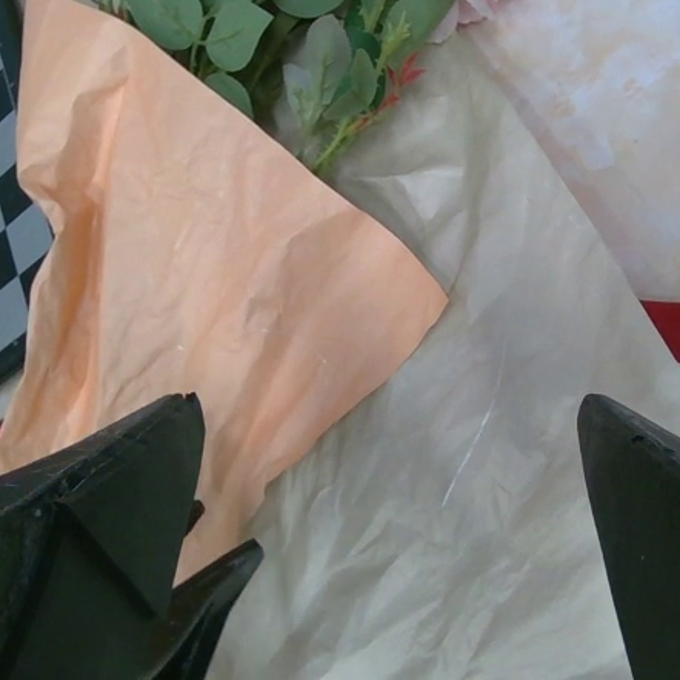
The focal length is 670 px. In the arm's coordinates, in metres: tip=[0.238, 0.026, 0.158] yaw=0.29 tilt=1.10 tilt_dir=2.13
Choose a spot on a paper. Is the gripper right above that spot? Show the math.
Paper: pixel (226, 291)
Going straight down, the gripper lands at: (549, 414)
Offset right in the picture: about -0.145 m
Offset up in the picture: about 0.058 m
Picture right, in the arm's axes = (cos(yaw), sin(yaw)) = (cos(0.29), sin(0.29)) = (0.958, 0.286)
Picture up, in the arm's axes = (-sin(yaw), cos(yaw)) = (-0.286, 0.958)
Move = offset right * picture right + offset up * picture up = -0.145 * (0.958, 0.286) + 0.058 * (-0.286, 0.958) = (-0.155, 0.014) m
New position = tip + move = (0.238, 0.026) + (-0.155, 0.014) = (0.083, 0.040) m
Distance to move = sqrt((-0.155)^2 + 0.014^2) = 0.156 m
Lined up (within 0.02 m)? 0.156 >= 0.02, so no
